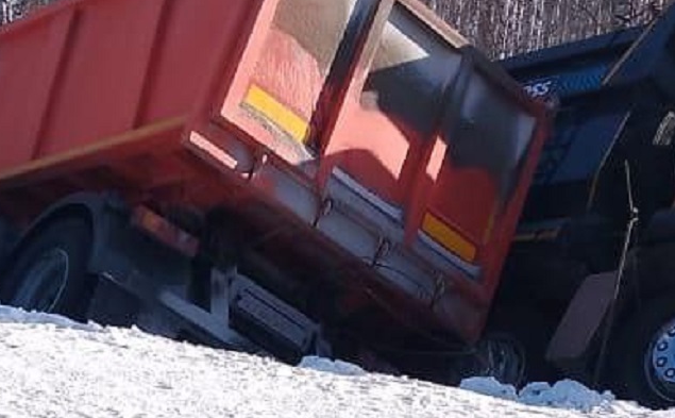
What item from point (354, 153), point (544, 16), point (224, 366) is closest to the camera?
point (224, 366)

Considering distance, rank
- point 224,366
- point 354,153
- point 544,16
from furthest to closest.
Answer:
point 544,16
point 354,153
point 224,366

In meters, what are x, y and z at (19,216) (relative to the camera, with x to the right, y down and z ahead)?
(-2.18, 0.05, 9.98)

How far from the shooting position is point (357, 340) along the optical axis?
896 cm

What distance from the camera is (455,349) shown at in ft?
28.8

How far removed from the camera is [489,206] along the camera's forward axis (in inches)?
336

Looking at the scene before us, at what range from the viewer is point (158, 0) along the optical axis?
836 centimetres

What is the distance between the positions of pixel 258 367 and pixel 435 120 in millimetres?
2118

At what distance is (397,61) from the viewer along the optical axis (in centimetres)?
814

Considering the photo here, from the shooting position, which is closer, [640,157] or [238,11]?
[238,11]

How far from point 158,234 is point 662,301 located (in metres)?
2.89

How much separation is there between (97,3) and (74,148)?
99cm

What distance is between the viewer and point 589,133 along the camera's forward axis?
930 centimetres

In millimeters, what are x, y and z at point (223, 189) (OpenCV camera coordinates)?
(-614, -102, 7807)

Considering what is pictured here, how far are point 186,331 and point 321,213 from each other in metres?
1.06

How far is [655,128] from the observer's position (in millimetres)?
9108

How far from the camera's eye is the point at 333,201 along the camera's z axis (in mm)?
7845

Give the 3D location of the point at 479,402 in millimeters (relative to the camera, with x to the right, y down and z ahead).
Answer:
(679, 922, 6799)

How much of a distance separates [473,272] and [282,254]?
1131mm

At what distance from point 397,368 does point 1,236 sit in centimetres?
277

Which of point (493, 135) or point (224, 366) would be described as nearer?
point (224, 366)

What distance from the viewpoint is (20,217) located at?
9986 mm
